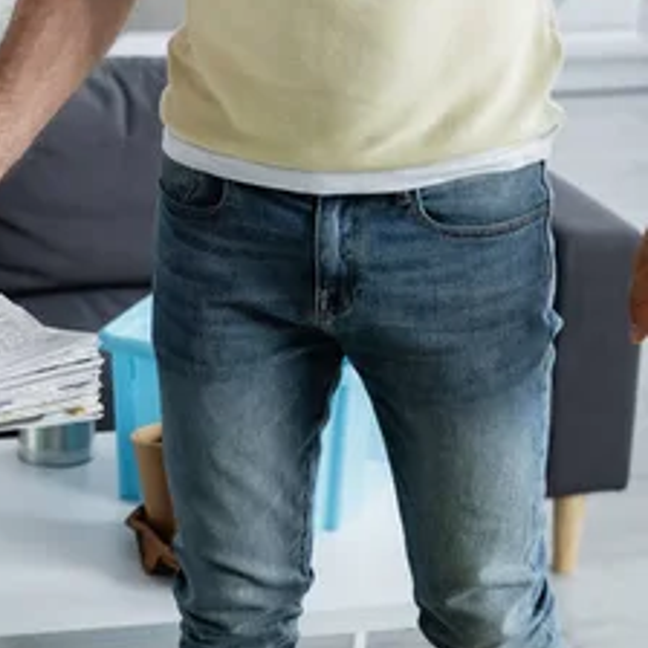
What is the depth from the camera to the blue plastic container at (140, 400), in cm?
246.3
